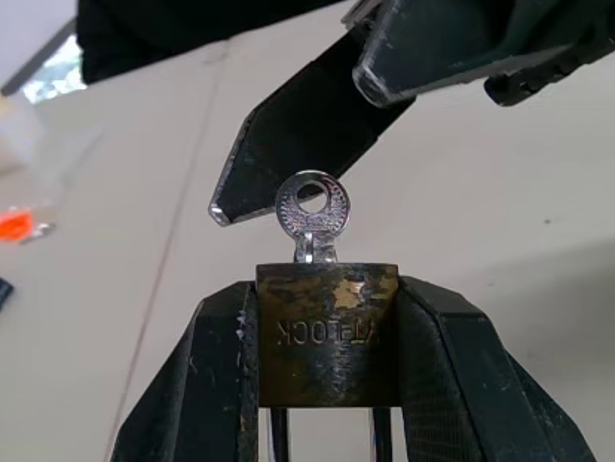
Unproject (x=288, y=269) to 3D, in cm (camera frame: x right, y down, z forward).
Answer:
(-0.3, 0.6, 9.7)

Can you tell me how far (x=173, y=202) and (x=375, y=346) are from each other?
1.230ft

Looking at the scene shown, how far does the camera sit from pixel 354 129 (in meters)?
0.137

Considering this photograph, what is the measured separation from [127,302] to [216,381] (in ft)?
1.062

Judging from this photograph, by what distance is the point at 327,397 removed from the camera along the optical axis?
9.5cm

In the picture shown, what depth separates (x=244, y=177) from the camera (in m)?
0.126

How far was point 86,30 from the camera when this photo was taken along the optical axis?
34.04 inches

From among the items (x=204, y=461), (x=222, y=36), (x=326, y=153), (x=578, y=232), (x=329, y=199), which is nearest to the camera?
(x=204, y=461)

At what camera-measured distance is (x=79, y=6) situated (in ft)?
2.853

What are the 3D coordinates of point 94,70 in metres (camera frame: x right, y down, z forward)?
(-0.317, -0.239, 0.863)

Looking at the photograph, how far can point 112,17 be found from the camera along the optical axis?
33.60 inches

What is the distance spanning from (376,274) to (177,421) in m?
0.044

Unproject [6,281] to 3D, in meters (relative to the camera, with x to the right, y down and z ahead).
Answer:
(-0.222, 0.037, 0.418)

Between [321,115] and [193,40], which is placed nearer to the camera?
[321,115]

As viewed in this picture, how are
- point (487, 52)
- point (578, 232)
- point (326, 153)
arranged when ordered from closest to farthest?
point (487, 52)
point (326, 153)
point (578, 232)

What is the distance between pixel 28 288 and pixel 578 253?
1.175 feet

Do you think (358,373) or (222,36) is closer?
(358,373)

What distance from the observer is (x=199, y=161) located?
49.2cm

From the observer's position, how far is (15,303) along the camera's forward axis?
16.00 inches

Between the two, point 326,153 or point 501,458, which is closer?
point 501,458

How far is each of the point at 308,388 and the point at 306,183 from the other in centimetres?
3.6

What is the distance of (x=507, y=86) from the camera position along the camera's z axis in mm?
135

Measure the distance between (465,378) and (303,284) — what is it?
0.035m
